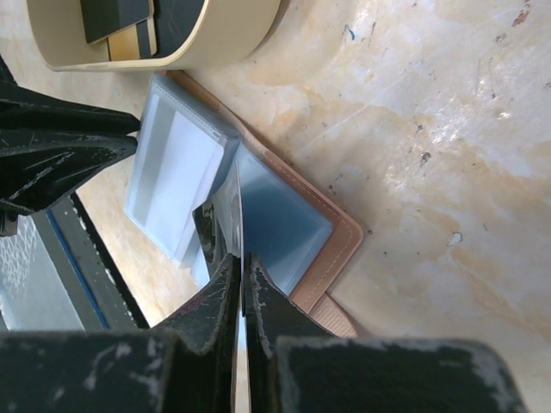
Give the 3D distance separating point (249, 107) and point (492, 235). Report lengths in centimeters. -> 11.7 centimeters
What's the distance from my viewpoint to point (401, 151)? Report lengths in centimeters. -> 13.8 centimeters
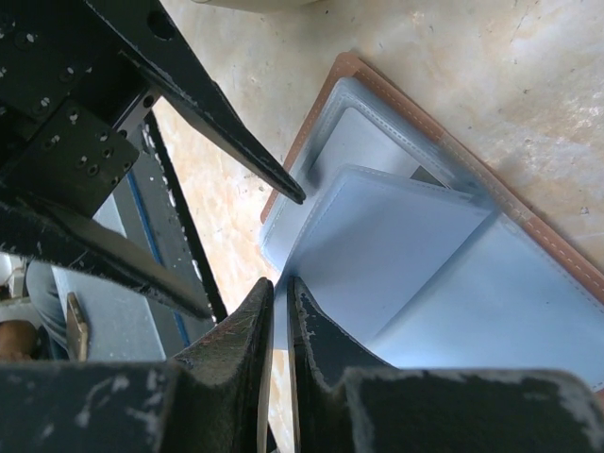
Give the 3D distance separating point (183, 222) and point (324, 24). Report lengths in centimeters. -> 19.9 centimeters
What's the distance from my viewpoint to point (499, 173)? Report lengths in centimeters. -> 14.0 centimeters
